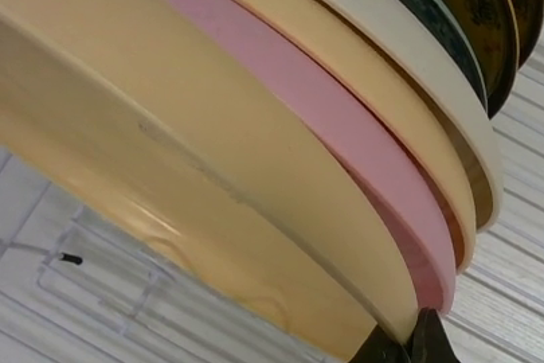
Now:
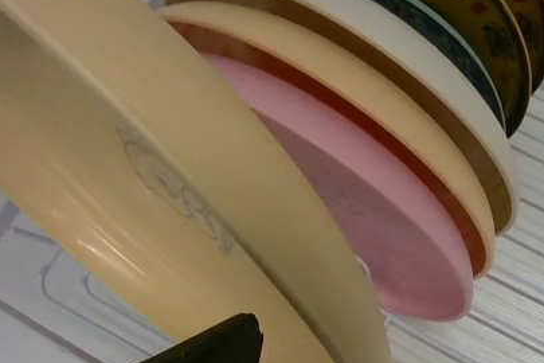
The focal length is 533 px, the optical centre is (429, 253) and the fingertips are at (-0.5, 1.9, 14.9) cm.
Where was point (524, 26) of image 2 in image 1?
out of view
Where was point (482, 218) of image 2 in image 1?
[464, 208]
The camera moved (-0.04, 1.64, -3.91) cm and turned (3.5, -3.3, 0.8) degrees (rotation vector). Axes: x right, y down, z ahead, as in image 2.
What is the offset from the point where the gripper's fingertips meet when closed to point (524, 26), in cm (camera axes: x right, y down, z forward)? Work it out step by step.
In image 1: out of view, so can't triangulate
Depth ≈ 29.0 cm
Right of the camera ≈ 5.2 cm
Down from the camera ≈ -12.5 cm
From the fingertips = (right, down, depth) − fingertips = (5.2, -12.5, 29.0) − (-0.5, 1.9, 14.9) = (5.7, -14.4, 14.1) cm
If I closed now, would that point be between the fingertips? no
